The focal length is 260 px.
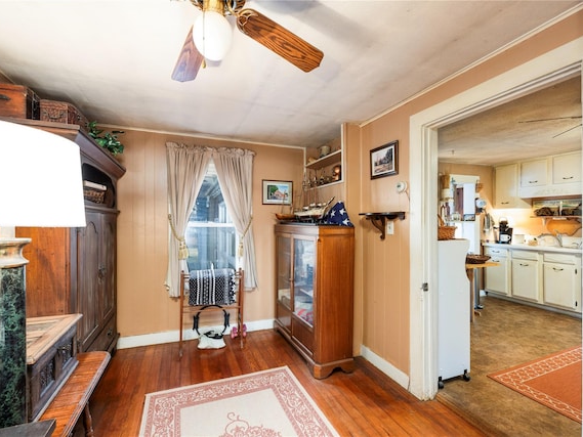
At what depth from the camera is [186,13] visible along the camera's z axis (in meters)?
1.22

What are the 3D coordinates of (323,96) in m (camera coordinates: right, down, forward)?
(0.25, -0.98, 2.08)

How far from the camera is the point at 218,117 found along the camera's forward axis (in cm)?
247

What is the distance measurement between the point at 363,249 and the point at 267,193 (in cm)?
141

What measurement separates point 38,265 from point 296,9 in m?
2.11

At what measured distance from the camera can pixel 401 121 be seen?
2235 millimetres

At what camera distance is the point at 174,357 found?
258cm

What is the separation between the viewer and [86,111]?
231 centimetres

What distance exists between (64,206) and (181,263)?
93.1 inches

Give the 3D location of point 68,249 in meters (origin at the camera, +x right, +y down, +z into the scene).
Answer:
(-1.47, 0.20, 1.65)

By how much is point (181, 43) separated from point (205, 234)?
216cm

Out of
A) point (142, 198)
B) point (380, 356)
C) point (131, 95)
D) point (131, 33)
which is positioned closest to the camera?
point (131, 33)

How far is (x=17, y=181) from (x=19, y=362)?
56cm

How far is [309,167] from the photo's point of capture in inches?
138

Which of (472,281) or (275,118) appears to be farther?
(472,281)

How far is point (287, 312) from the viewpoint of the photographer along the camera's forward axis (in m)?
2.99

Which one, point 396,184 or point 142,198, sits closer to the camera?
point 396,184

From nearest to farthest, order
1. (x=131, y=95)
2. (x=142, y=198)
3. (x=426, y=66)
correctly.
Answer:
(x=426, y=66) → (x=131, y=95) → (x=142, y=198)

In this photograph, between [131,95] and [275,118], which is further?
[275,118]

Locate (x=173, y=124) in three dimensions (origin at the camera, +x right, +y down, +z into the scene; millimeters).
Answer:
(-1244, -989, 2678)

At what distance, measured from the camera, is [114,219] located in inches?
103

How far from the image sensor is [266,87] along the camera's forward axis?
1.92 m

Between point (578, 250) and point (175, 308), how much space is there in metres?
5.48
